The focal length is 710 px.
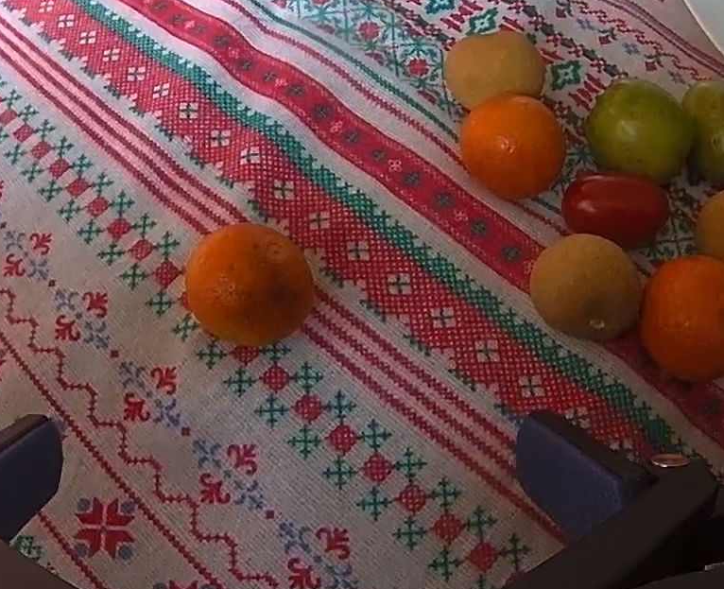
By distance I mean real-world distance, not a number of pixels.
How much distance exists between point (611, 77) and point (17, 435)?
0.669ft

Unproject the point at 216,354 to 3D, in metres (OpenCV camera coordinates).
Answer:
(-0.036, 0.015, 0.176)

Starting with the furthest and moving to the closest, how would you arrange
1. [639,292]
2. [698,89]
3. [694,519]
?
[698,89] → [639,292] → [694,519]

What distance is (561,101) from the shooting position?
0.694 feet

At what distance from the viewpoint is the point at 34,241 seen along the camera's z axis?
0.190 metres

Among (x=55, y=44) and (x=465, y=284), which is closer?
(x=465, y=284)

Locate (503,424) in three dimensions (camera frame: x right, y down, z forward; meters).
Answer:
(0.035, 0.032, 0.169)

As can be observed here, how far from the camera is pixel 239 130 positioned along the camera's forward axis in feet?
0.677

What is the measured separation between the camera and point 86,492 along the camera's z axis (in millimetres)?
160

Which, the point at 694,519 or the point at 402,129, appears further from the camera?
the point at 402,129

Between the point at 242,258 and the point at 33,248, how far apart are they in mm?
74

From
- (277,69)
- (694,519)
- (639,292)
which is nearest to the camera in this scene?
(694,519)

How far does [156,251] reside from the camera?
0.188 meters

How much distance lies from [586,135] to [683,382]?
0.249 feet

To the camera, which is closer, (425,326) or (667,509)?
(667,509)

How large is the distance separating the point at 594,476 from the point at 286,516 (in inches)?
3.07

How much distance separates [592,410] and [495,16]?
136mm

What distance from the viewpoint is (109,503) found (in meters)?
0.159

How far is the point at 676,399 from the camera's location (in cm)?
17.0

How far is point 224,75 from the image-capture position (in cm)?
21.6

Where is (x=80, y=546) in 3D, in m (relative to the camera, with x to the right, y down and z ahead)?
(-0.066, 0.062, 0.153)

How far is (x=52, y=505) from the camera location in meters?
0.157

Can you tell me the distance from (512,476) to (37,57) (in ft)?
0.678
